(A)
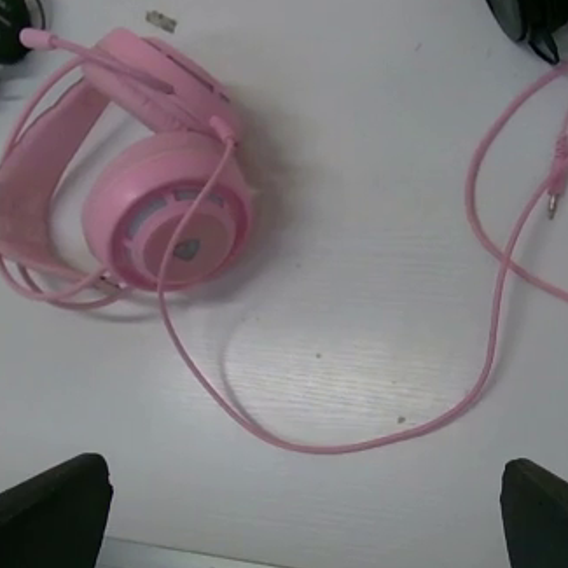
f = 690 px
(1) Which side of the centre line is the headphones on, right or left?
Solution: left
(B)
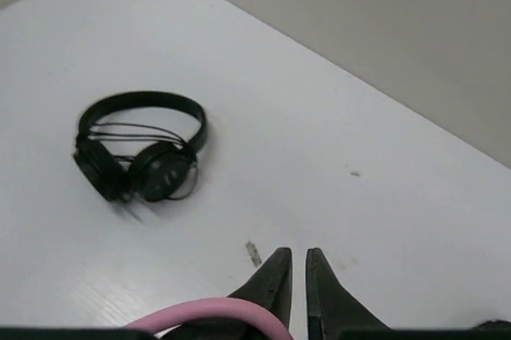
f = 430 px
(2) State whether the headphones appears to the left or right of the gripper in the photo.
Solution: left
